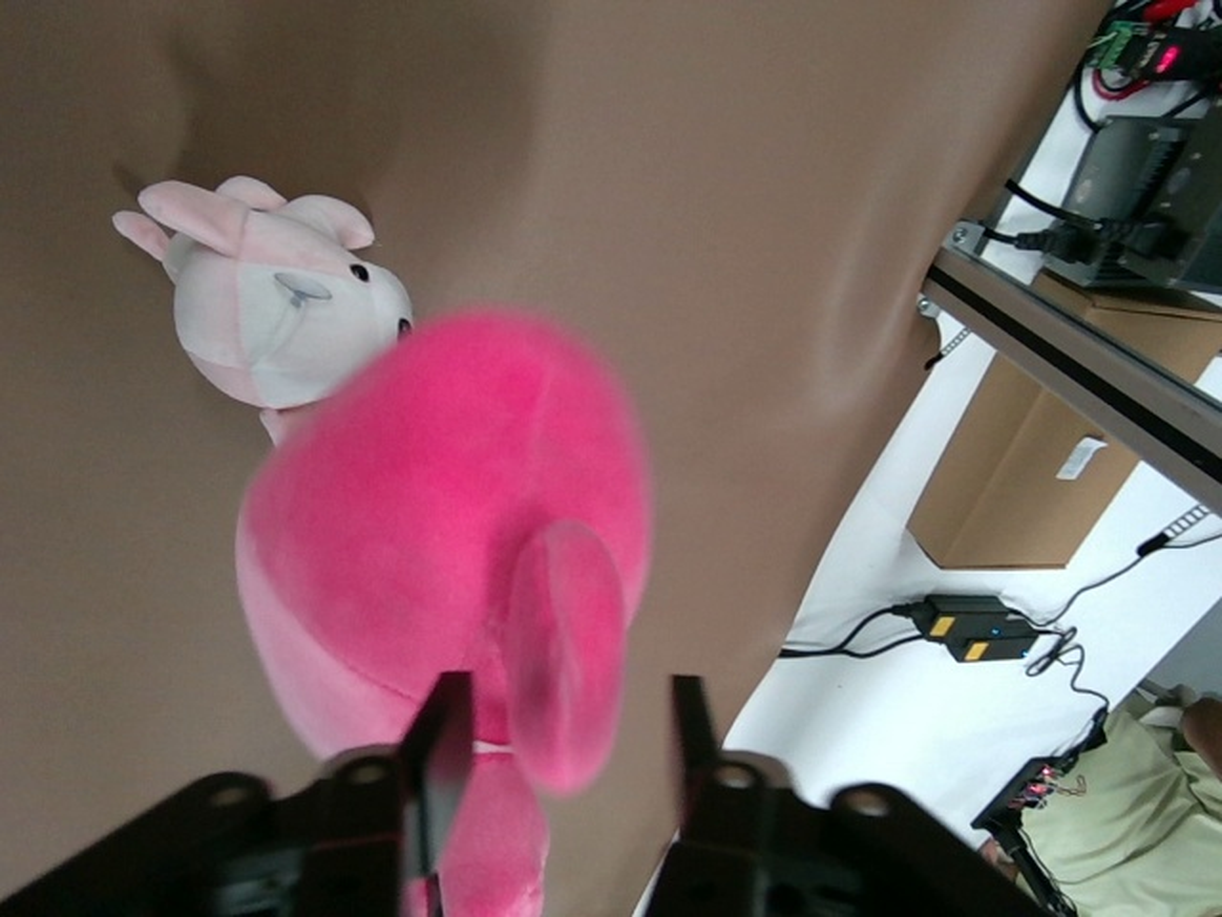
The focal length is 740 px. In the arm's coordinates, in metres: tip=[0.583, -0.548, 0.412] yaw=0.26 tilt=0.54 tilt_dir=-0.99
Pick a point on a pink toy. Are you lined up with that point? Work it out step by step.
Pink toy: pixel (451, 520)
Where the gripper would land: (570, 746)
Offset right in the picture ≈ -0.021 m
Offset up in the picture ≈ 0.027 m
Picture right, in the arm's axes = (cos(yaw), sin(yaw)) = (cos(0.26), sin(0.26)) = (0.966, 0.257)
Picture up, in the arm's axes = (-sin(yaw), cos(yaw)) = (-0.257, 0.966)
Move = offset right × picture right + offset up × picture up = -0.021 × (0.966, 0.257) + 0.027 × (-0.257, 0.966) = (-0.027, 0.021) m
New position = tip + move = (0.583, -0.548) + (-0.027, 0.021) = (0.556, -0.527) m
Length of the move = √((-0.027)² + 0.021²) = 0.034 m
Lined up (within 0.02 m)? 0.034 ≥ 0.02, so no
